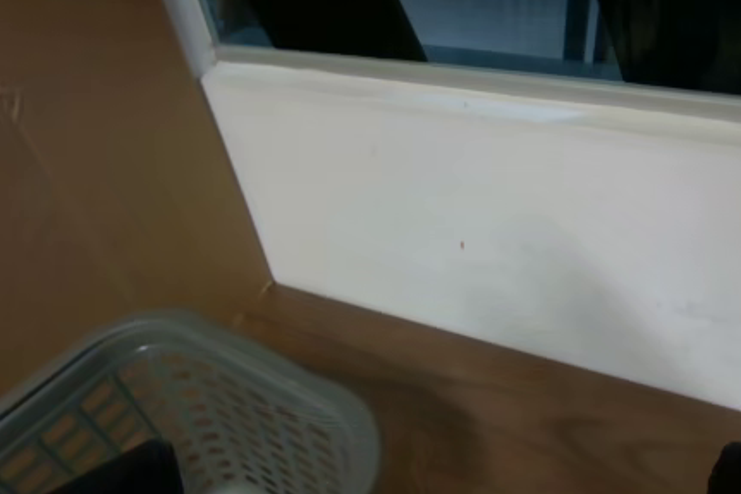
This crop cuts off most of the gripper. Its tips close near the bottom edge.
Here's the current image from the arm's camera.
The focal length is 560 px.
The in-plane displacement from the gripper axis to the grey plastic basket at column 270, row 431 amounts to 15.4 cm to the left and 27.5 cm down.
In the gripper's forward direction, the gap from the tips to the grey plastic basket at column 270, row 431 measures 31.8 cm.
